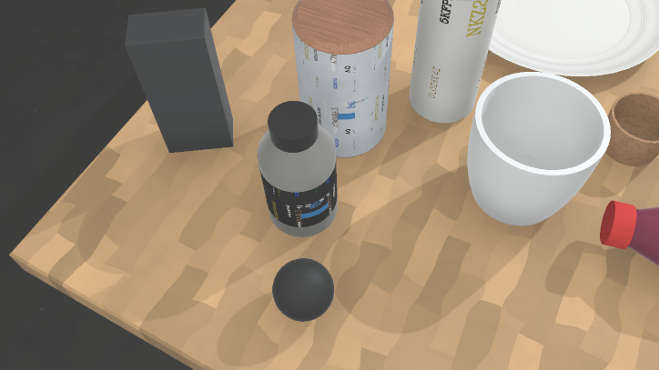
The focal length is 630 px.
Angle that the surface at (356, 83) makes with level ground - 90°
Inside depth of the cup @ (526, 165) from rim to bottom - 8 cm
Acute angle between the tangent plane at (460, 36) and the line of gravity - 0°
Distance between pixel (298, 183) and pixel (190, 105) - 11 cm
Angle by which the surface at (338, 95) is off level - 90°
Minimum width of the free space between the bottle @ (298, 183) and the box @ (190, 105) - 5 cm
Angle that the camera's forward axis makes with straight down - 32°
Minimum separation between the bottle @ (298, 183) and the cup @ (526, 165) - 9 cm
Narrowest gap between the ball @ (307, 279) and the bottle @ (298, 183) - 3 cm
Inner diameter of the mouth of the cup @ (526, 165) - 8 cm
